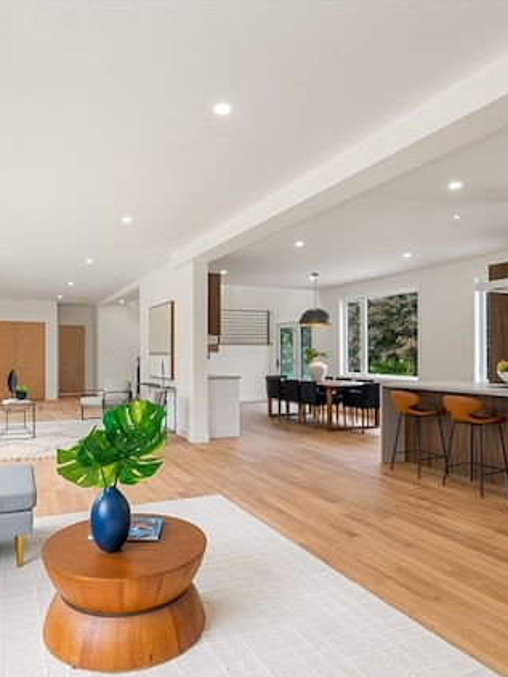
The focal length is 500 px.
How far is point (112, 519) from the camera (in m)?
2.10
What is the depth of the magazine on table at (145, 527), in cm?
235.7
